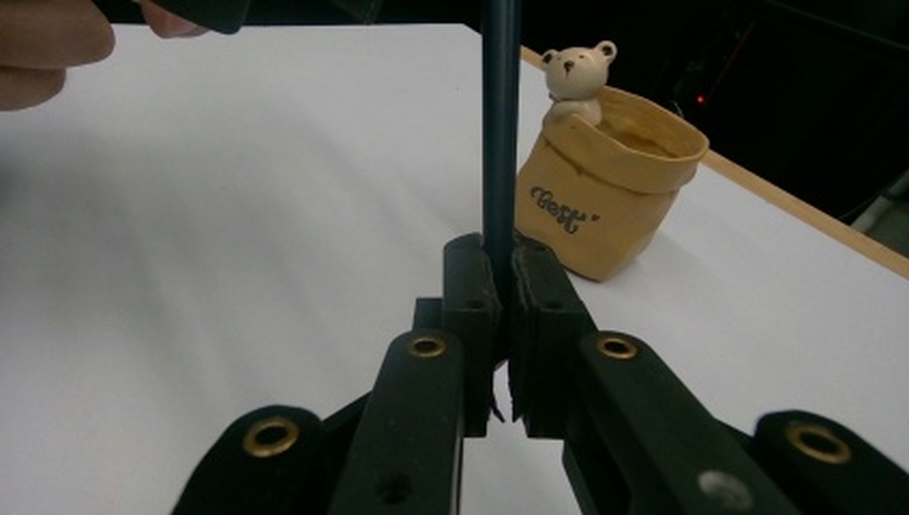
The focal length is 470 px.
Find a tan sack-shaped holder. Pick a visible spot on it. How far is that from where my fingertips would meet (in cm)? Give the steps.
Where the fingertips would meet: at (490, 284), depth ≈ 11.2 cm
Tan sack-shaped holder: at (603, 177), depth ≈ 21.3 cm
Ahead = object depth - fingertip depth = 21.3 - 11.2 = 10.1 cm
Right of the fingertips ≈ 6.0 cm
Down from the fingertips ≈ -4.3 cm
Straight-line distance = sqrt(ahead^2 + right^2 + down^2) = sqrt(10.1^2 + 6.0^2 + (-4.3)^2) = 12.5 cm
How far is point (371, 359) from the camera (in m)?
0.187
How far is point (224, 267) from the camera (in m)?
0.208
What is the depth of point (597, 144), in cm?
20.9
